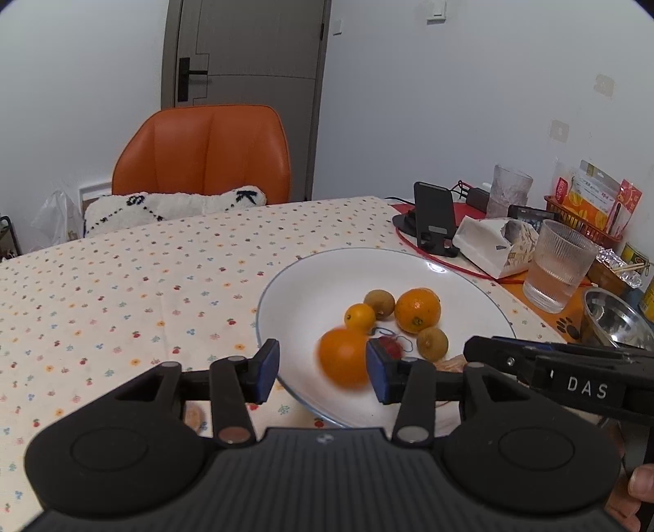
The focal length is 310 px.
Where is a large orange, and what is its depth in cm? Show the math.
Position in the image: (417, 309)
Edge pixels: (395, 321), (439, 299)
Size in pixels = √((439 − 395)² + (321 − 299)²) = 49 px
Physical size ≈ 4.1 cm
Depth = focal length × physical size ÷ size in pixels = 310 × 4.1 ÷ 49 = 25.9 cm
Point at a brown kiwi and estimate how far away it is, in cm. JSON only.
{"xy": [379, 304], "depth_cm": 25.3}
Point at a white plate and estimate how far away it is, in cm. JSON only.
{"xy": [310, 286], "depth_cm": 26.6}
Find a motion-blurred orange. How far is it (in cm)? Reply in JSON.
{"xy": [344, 361], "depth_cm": 19.2}
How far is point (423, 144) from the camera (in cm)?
101.2
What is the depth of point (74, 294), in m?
0.249
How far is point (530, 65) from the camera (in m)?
0.547
